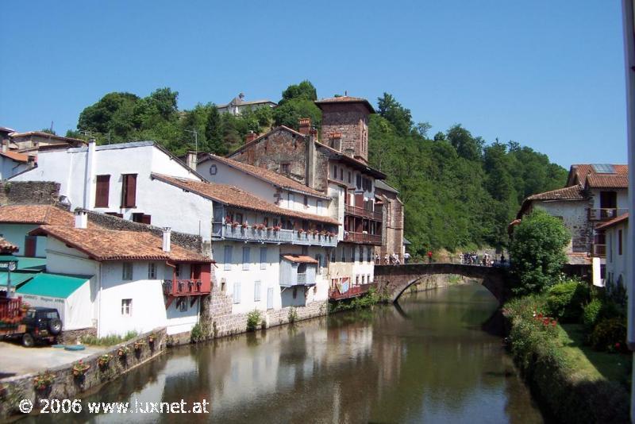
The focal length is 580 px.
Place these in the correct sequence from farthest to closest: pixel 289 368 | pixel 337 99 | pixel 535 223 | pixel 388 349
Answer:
pixel 337 99 > pixel 535 223 > pixel 388 349 > pixel 289 368

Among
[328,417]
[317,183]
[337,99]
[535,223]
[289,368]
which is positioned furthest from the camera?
[337,99]

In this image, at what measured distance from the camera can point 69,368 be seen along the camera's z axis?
19.4 meters

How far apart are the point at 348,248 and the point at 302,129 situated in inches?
450

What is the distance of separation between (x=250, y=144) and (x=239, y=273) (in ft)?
58.7

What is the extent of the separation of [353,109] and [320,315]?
85.1 ft

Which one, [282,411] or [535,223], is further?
[535,223]

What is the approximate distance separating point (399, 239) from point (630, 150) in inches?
2348

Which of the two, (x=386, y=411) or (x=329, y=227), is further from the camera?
(x=329, y=227)

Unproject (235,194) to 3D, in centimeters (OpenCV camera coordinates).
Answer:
(-522, -108, 3694)

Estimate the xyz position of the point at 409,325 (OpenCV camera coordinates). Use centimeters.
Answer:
(695, 856, 4366)

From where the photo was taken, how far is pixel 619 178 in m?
42.4

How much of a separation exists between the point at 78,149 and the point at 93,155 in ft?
5.03

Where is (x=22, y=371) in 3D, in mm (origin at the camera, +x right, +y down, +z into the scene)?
(-9356, 5050, 18438)

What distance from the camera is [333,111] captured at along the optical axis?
63062 millimetres

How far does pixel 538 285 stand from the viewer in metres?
40.8

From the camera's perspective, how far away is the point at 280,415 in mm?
19938

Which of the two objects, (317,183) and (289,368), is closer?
(289,368)

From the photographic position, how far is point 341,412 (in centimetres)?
2070

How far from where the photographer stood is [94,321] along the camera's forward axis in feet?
81.5

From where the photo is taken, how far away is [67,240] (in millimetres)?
25344

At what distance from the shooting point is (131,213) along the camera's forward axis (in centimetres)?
3375

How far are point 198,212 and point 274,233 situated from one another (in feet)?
21.1
